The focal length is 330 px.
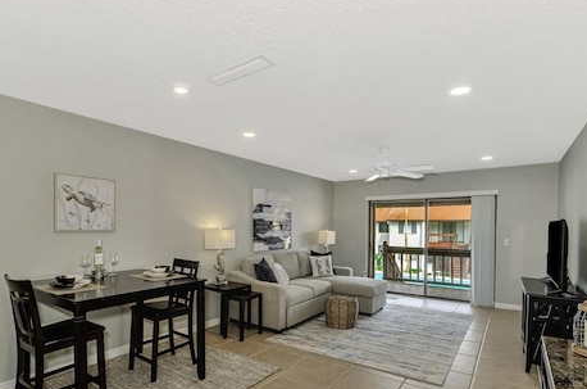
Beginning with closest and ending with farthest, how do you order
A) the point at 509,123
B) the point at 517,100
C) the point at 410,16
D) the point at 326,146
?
the point at 410,16, the point at 517,100, the point at 509,123, the point at 326,146

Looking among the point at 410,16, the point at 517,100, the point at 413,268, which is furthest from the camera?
the point at 413,268

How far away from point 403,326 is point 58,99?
4959 millimetres

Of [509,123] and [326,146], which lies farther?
[326,146]

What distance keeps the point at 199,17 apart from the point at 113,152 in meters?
2.40

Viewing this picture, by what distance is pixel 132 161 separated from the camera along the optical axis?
3798 millimetres

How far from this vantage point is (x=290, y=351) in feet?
12.1

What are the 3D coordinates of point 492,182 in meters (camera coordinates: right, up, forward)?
(3.68, 0.18, 6.15)

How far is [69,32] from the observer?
1.97 m

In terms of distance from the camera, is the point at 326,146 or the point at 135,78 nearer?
the point at 135,78

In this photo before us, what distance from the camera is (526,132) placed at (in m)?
3.94

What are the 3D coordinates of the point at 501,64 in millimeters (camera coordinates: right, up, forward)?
(1403, 857, 2321)

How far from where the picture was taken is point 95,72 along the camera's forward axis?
2.47m

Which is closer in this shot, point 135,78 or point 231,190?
point 135,78

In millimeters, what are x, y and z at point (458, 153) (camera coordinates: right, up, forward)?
(2445, 579, 4977)

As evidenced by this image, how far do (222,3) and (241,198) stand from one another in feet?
12.3

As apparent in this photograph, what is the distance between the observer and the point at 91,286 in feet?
8.77

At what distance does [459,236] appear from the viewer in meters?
6.78

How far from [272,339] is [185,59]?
3.36m

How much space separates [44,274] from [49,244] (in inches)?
11.0

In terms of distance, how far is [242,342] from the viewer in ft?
13.1

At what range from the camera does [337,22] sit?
6.11 ft

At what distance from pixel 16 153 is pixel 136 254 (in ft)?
4.93
